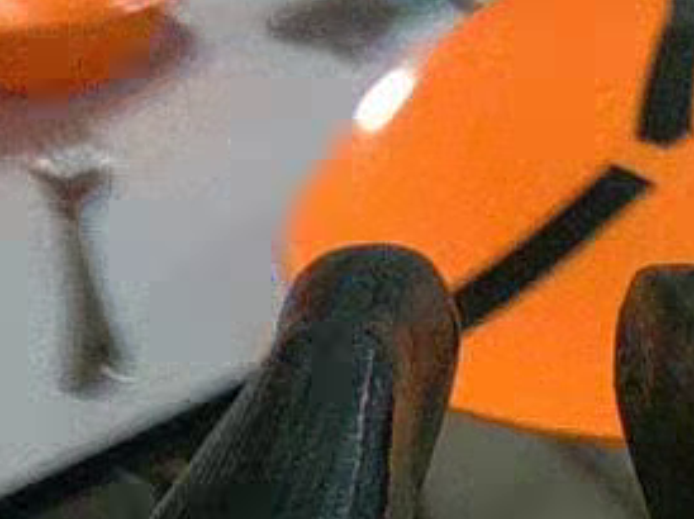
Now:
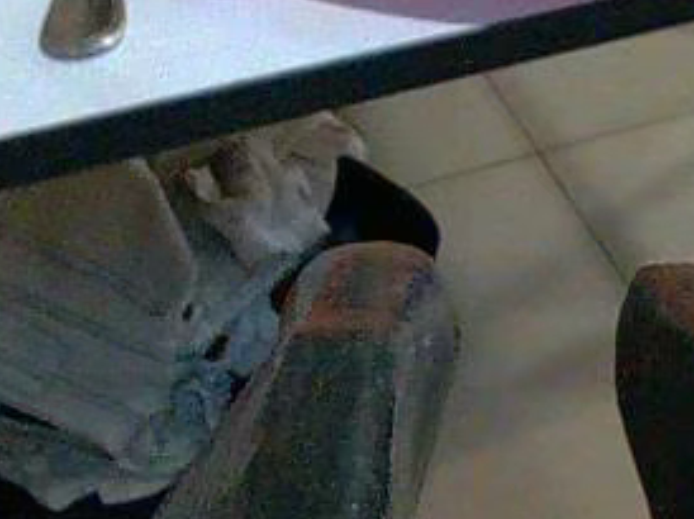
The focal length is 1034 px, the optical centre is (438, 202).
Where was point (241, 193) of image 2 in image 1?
hidden
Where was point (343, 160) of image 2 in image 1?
hidden
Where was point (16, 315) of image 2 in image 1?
out of view
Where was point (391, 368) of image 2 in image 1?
on the gripper
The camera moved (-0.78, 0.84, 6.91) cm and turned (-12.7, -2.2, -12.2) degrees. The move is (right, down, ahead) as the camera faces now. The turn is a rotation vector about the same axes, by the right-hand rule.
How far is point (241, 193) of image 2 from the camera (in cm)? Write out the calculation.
Same point in image 1: hidden, so can't triangulate
Depth by eye: about 78.6 cm
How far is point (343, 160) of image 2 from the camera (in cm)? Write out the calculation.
Same point in image 1: hidden, so can't triangulate
Depth by eye: about 87.6 cm
